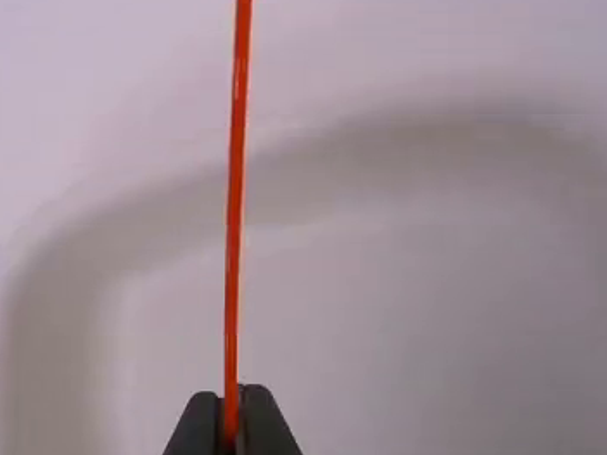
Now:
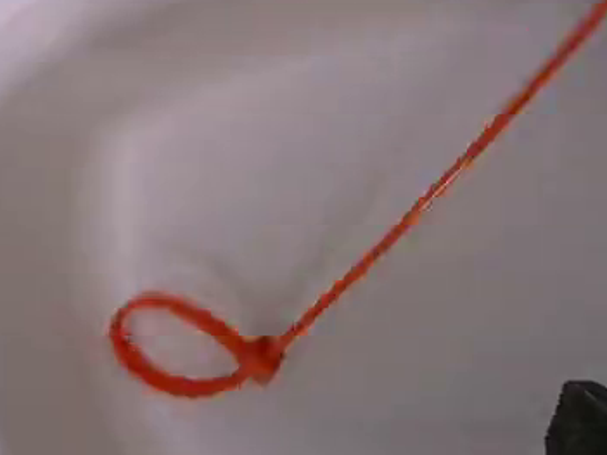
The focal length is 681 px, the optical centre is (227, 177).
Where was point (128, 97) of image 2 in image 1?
[129, 267]
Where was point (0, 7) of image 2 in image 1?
[39, 200]
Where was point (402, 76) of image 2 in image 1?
[326, 256]
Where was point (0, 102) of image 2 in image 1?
[36, 262]
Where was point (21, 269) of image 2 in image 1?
[34, 394]
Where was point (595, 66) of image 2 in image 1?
[456, 250]
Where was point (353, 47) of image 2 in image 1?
[293, 234]
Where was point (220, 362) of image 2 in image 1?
out of view
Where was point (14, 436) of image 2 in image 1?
out of view
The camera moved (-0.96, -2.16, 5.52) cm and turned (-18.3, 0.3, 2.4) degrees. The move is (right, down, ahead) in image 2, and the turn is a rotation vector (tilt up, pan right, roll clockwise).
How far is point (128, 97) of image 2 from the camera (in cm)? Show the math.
Same point in image 1: (129, 267)
Lens distortion: small
With the camera's turn undone = (129, 267) rotated by (18.3, -0.3, -2.4) degrees = (124, 52)
Shift in y = 52 − 97 = -45 px
Pixels from centre = 52 − 177 = -125 px
Depth = (focal length × move down − pixels from centre × move ahead) ÷ shift = (681 × (-2.16) − (-125) × 5.52) ÷ (-45) = (-1470.96 − (-690)) ÷ (-45) = -780.96 ÷ (-45) = 17.4 cm
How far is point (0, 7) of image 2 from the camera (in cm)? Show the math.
Same point in image 1: (39, 200)
Lens distortion: small
With the camera's turn undone = (39, 200) rotated by (18.3, -0.3, -2.4) degrees = (24, -15)
Shift in x = 24 − 0 = 24 px
Pixels from centre = 24 − 227 = -203 px
Depth = (focal length × move right − pixels from centre × move ahead) ÷ shift = (681 × (-0.96) − (-203) × 5.52) ÷ 24 = (-653.76 − (-1120.56)) ÷ 24 = 466.8 ÷ 24 = 19.4 cm
